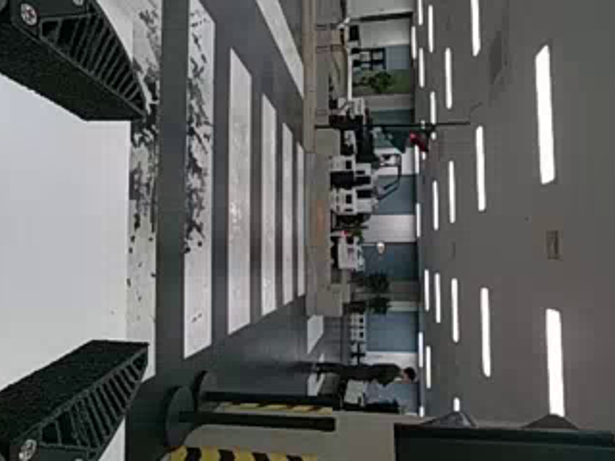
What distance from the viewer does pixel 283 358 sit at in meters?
4.893

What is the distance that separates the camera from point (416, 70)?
41.603ft

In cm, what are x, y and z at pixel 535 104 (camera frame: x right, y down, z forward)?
(226.4, -125.6, 416.1)

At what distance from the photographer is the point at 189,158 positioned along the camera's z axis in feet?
8.274

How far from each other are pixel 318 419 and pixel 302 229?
4.254 metres

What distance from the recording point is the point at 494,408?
5580 mm

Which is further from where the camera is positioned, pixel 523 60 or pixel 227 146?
pixel 523 60

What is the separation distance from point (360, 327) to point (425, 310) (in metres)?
2.427

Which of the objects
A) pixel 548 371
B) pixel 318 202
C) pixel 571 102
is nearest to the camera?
pixel 571 102

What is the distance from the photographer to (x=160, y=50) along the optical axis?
218.7 cm

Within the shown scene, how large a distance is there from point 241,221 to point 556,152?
111.31 inches

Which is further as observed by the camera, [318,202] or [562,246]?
[318,202]

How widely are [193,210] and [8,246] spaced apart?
218.4 cm

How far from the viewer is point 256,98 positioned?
395.1 centimetres

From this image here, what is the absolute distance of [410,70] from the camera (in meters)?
12.857

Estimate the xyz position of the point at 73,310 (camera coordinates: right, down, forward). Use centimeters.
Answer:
(-28.5, 9.7, 50.1)

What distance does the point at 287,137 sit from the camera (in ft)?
17.411

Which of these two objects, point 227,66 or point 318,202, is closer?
point 227,66

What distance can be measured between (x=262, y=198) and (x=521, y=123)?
2.946m

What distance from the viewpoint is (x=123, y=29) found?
24.17 inches

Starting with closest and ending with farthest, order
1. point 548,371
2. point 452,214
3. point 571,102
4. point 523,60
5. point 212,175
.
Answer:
point 212,175
point 571,102
point 548,371
point 523,60
point 452,214

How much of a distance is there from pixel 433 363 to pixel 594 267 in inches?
333.85

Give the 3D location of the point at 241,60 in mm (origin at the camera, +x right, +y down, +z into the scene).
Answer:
(-561, -1435, 3492)
